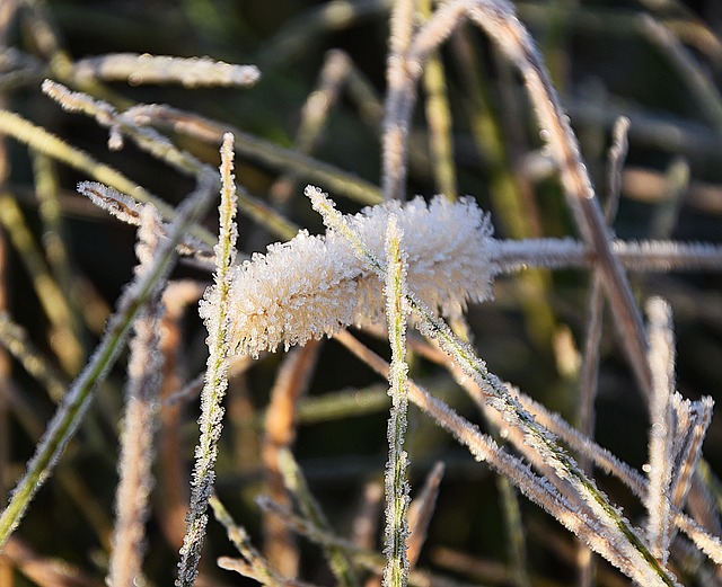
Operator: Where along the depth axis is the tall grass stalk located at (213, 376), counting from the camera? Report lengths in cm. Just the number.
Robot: 19.3
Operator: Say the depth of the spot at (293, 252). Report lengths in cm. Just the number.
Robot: 19.7
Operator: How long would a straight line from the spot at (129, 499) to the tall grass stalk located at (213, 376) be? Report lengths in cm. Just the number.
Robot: 2.8
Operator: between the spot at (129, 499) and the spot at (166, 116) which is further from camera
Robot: spot at (166, 116)
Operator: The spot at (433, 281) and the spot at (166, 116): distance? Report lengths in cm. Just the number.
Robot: 7.3
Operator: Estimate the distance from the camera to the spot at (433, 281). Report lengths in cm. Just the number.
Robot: 20.7
